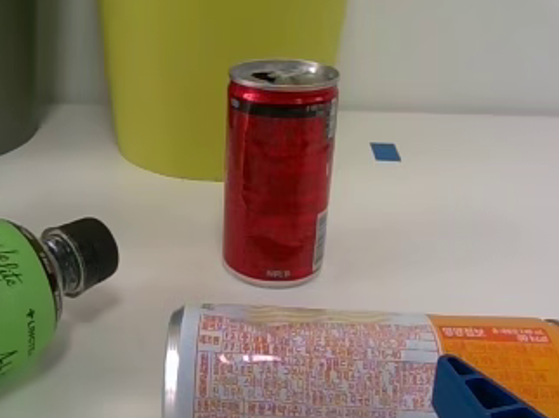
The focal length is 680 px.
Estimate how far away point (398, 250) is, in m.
0.38
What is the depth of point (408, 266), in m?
0.36
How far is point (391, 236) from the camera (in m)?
0.39
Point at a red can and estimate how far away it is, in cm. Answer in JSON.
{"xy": [282, 132], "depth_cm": 30.6}
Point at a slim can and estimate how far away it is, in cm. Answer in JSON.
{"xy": [223, 382], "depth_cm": 21.3}
